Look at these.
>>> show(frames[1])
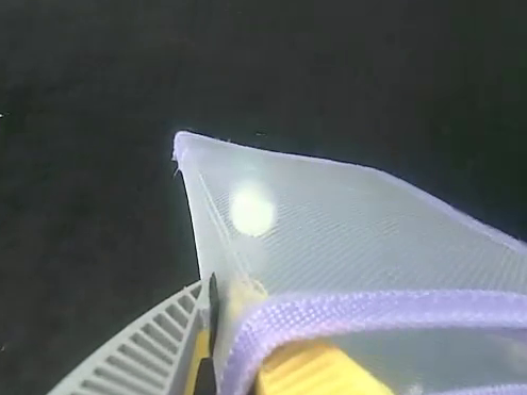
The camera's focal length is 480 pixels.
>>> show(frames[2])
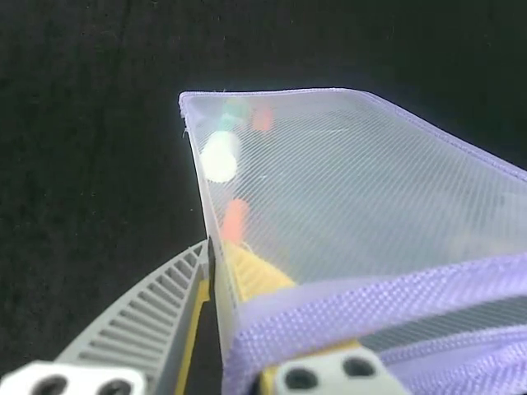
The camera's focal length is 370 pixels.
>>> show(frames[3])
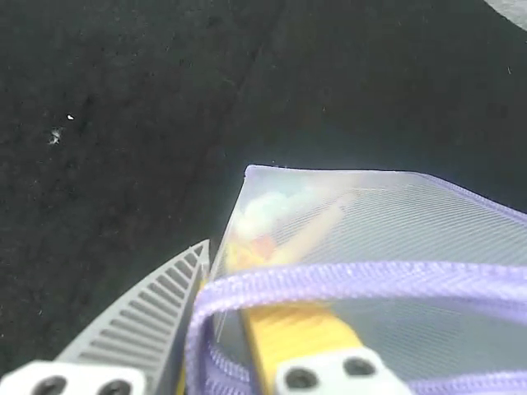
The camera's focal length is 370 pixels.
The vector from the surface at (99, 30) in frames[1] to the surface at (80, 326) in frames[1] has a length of 19cm.
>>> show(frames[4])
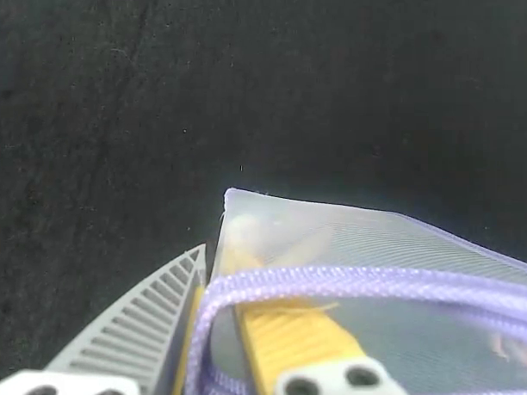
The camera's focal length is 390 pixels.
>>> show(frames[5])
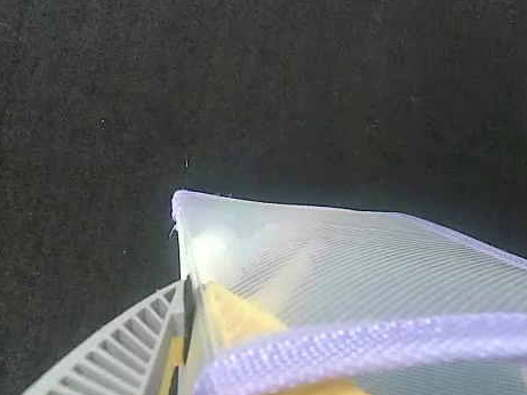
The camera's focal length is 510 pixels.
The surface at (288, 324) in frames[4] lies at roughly 9cm from the camera.
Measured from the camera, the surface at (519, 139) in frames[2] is 29cm away.
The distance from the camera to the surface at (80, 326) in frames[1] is 30cm.
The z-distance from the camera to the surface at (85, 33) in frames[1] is 32cm.
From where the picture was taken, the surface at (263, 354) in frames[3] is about 8cm away.
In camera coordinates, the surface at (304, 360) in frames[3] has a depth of 7cm.
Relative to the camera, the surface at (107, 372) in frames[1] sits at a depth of 9cm.
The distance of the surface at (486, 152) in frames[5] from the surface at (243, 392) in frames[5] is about 24cm.
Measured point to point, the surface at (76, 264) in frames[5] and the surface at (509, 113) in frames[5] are 24cm apart.
